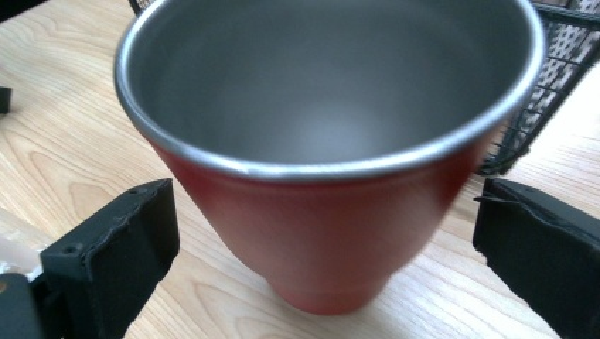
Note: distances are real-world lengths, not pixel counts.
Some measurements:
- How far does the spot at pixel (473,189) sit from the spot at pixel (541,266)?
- ~12.6 cm
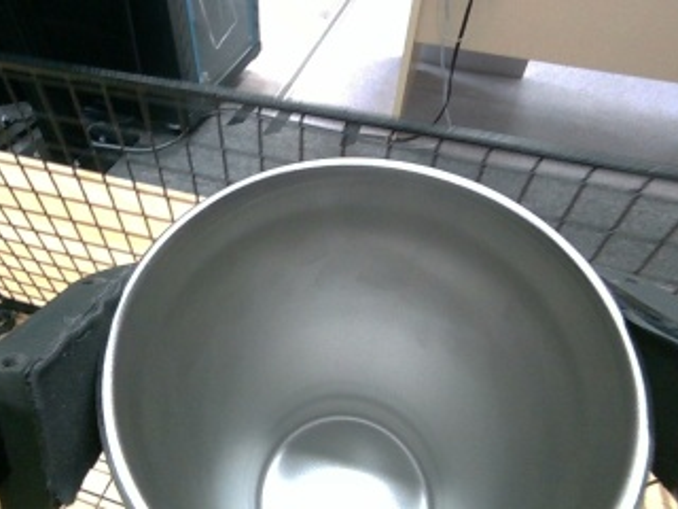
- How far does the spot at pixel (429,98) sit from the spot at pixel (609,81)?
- ~82.6 cm
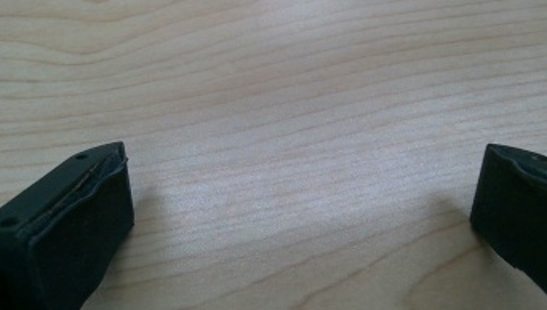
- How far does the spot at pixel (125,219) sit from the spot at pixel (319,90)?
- ~7.1 cm
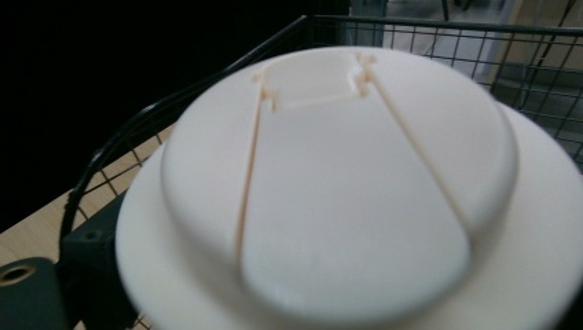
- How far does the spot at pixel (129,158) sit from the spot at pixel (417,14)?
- ~342.5 cm
